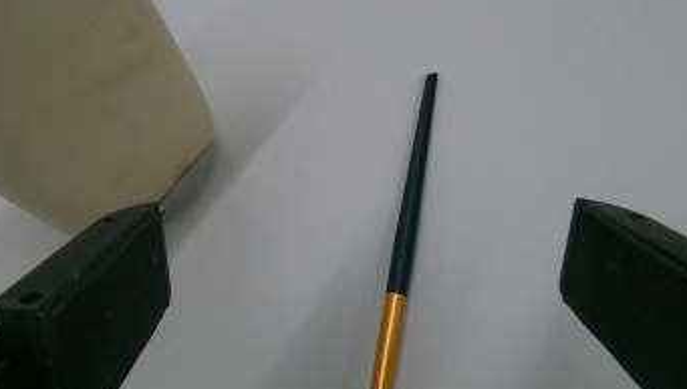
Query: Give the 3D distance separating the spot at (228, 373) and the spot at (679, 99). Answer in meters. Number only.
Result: 0.210
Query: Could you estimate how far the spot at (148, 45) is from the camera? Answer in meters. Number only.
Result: 0.146
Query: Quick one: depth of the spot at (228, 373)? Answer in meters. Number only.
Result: 0.152
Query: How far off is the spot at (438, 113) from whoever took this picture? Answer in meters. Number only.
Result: 0.198
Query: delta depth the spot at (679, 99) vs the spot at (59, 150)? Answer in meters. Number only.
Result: 0.052
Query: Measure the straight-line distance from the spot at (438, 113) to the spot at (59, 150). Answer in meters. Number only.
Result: 0.149
